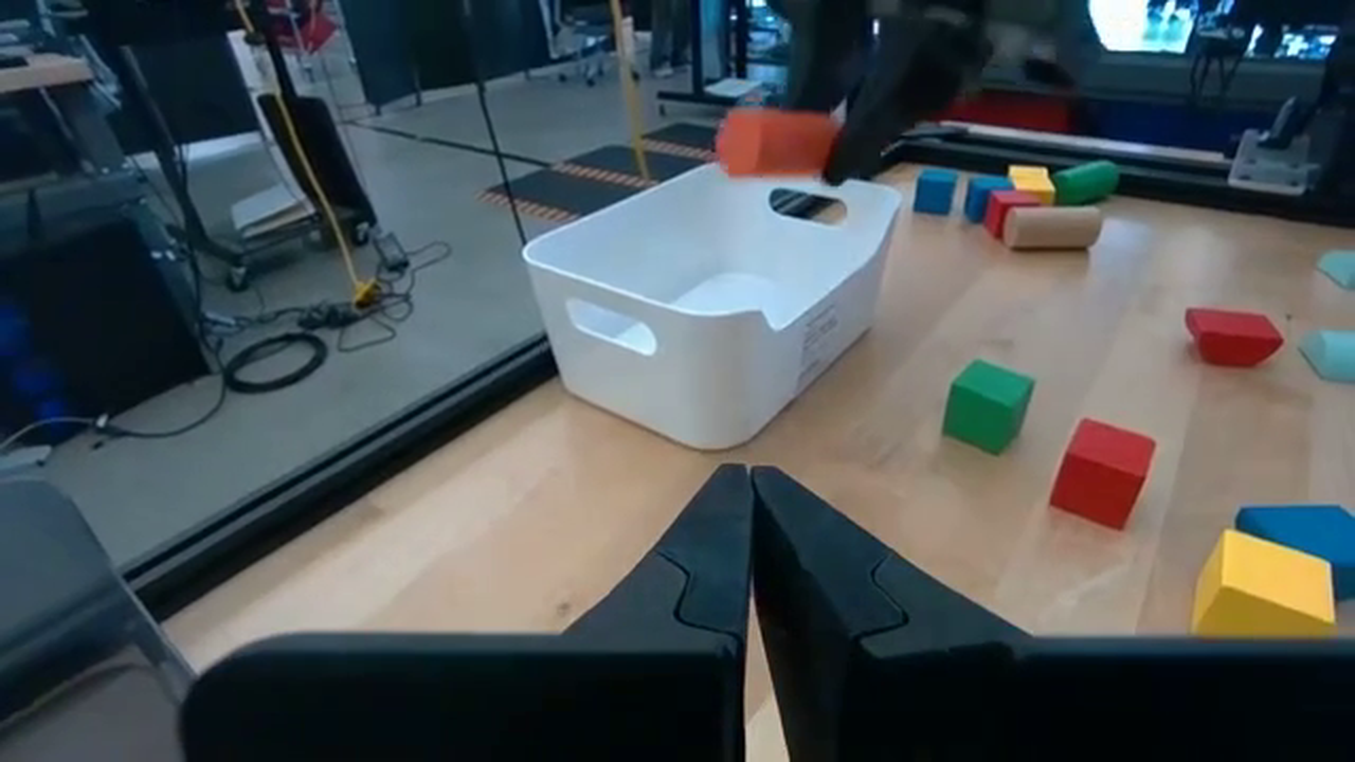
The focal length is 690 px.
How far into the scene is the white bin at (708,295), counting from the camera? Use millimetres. 471 mm
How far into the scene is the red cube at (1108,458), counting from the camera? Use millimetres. 279 mm
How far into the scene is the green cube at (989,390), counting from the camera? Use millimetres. 322 mm
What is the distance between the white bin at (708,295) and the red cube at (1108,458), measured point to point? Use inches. 10.4 in
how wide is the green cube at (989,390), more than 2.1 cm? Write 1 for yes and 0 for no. 1
